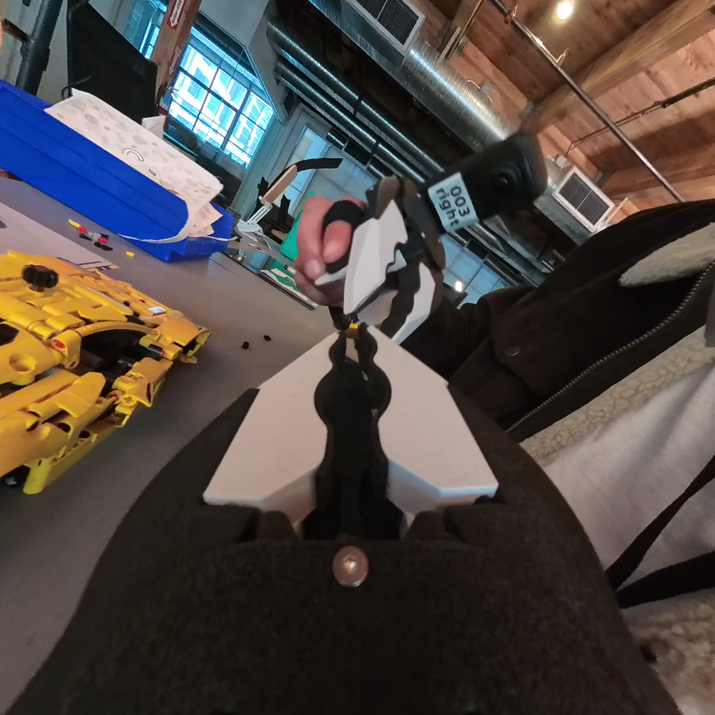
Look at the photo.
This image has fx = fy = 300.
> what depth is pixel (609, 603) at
49 mm
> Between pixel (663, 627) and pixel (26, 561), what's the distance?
254 mm
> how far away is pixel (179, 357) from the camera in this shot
283 mm
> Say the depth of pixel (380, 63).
3034 mm
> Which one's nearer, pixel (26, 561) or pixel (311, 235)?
Pixel (26, 561)
